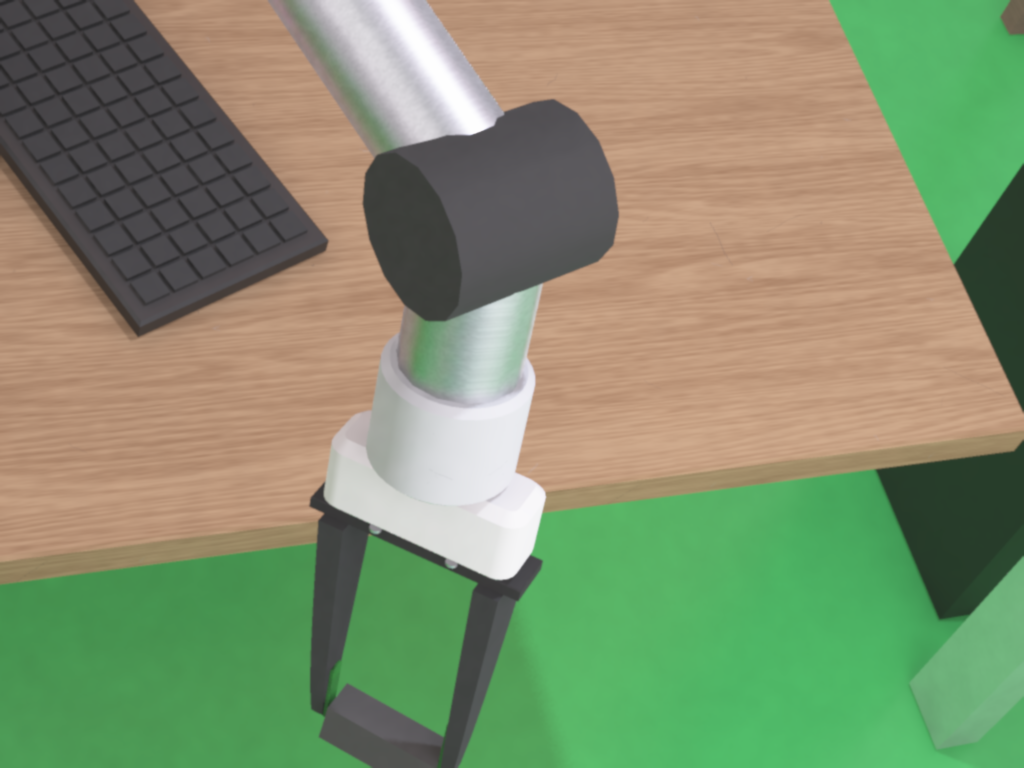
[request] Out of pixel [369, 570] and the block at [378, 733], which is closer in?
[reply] the block at [378, 733]
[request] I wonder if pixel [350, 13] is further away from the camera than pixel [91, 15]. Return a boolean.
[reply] false
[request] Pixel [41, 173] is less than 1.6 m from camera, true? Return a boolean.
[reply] true
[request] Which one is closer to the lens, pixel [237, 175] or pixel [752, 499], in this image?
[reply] pixel [237, 175]
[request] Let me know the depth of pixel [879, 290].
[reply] 1.33 m
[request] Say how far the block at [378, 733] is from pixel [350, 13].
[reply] 0.33 m
